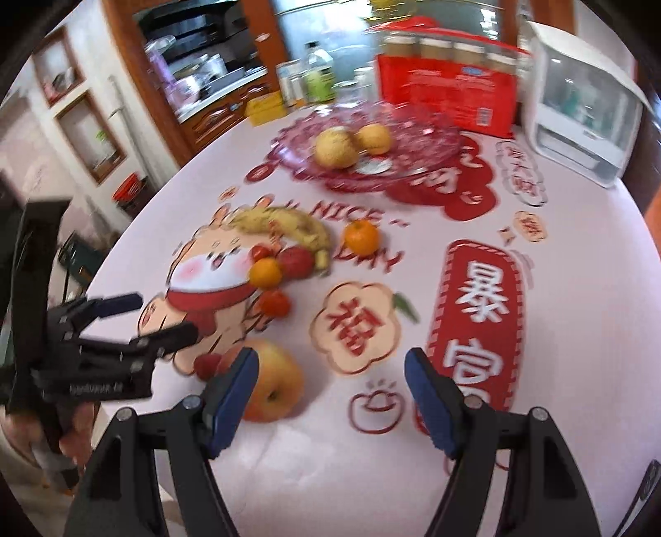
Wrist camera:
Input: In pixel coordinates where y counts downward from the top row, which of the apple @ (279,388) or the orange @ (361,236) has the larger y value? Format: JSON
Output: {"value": "the apple"}
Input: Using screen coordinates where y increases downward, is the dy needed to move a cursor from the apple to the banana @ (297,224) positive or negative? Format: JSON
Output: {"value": "negative"}
